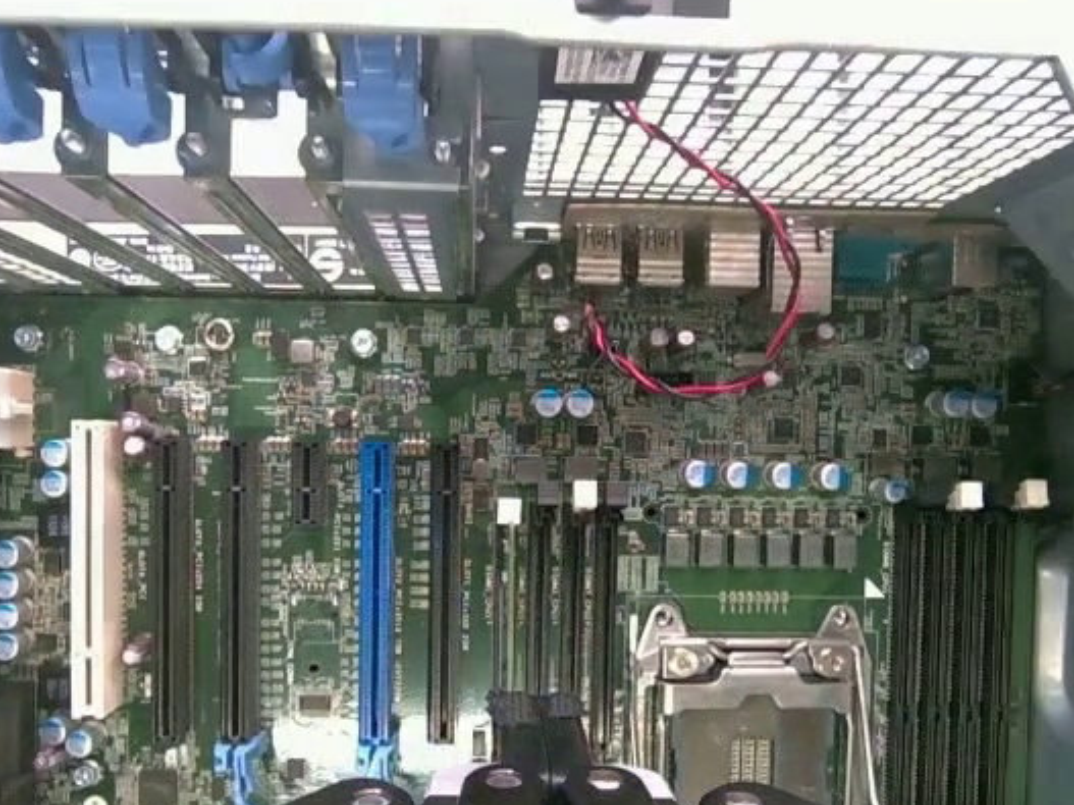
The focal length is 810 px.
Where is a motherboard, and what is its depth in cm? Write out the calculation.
Pixel: (316, 524)
Endpoints: (16, 594), (1023, 537)
Size in pixels = sqrt((1023 - 16)^2 + (594 - 537)^2) = 1009 px
Physical size: about 31.0 cm
Distance = focal length * physical size / size in pixels = 810 * 31.0 / 1009 = 24.9 cm
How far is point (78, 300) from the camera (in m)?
0.24
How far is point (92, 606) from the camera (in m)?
0.23
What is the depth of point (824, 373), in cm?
24.9
